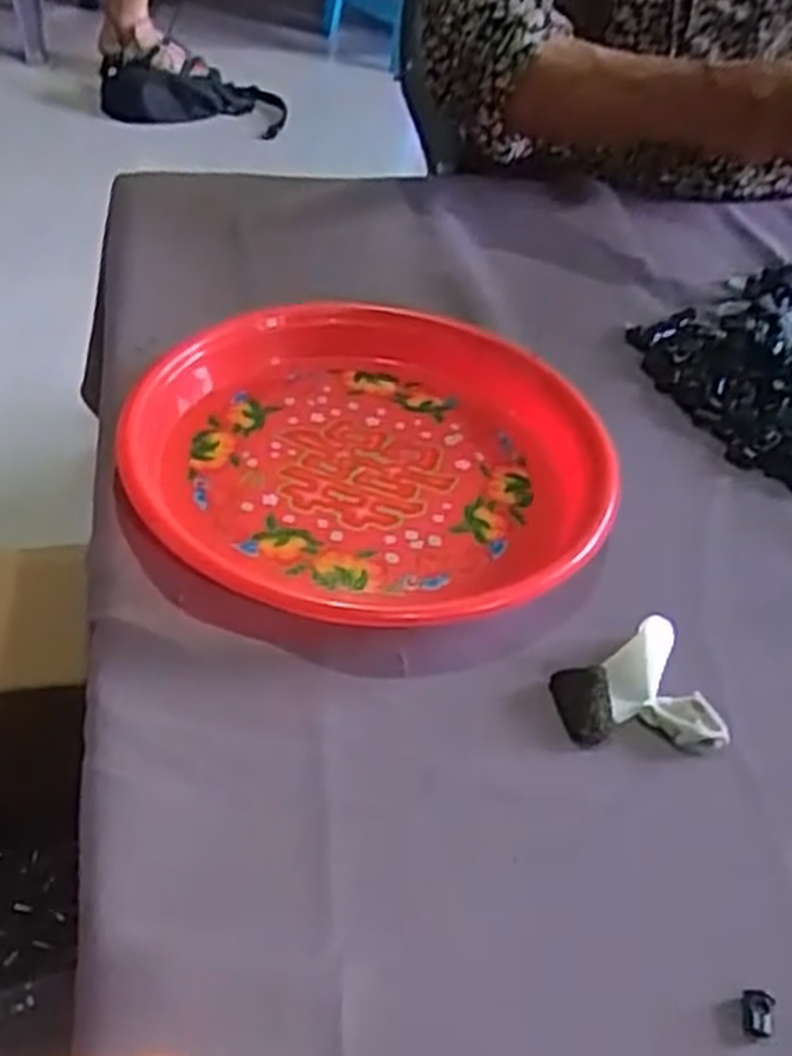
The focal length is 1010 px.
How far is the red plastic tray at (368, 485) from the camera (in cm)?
51.1
